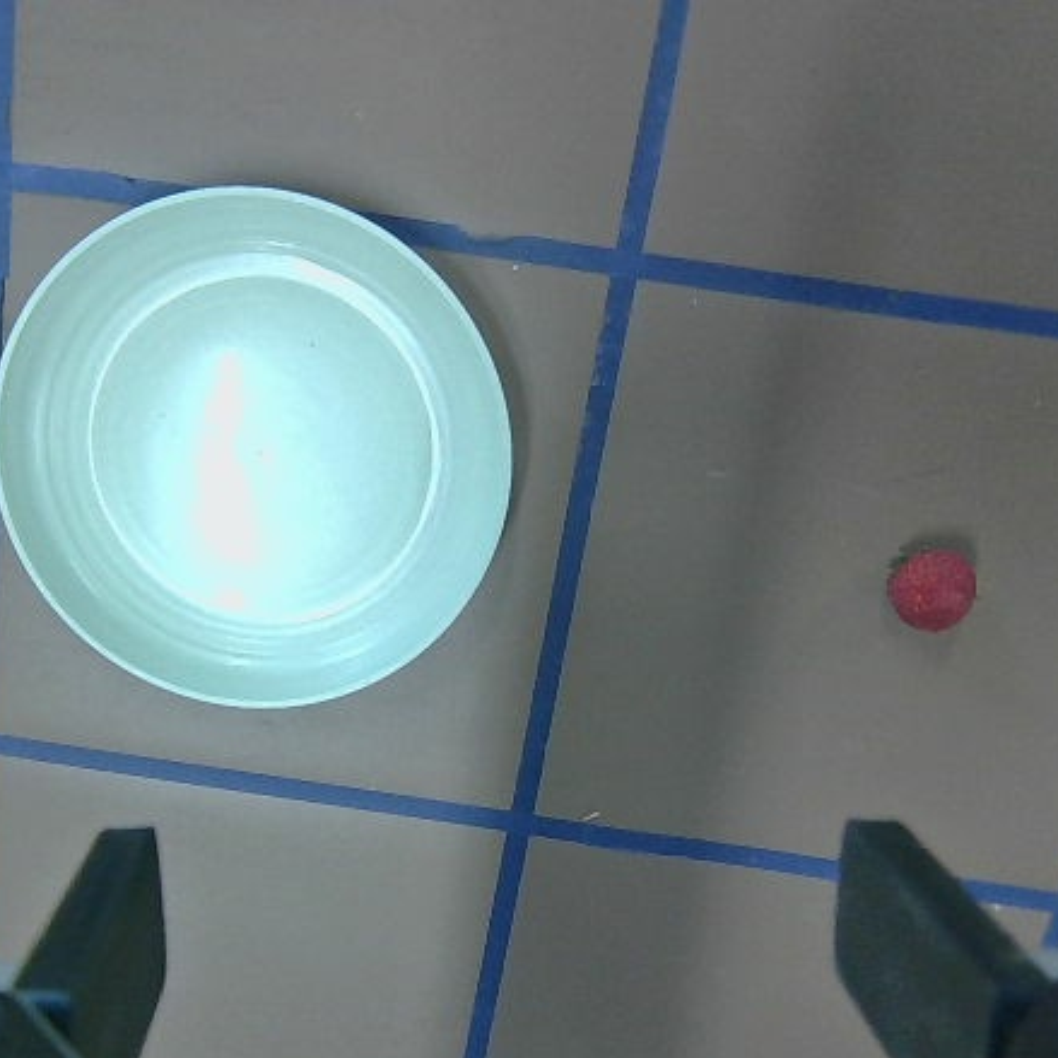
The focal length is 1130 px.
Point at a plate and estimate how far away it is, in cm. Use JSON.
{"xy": [249, 422], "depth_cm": 43.9}
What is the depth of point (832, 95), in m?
0.402
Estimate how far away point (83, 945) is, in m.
0.114
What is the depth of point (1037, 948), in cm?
49.3
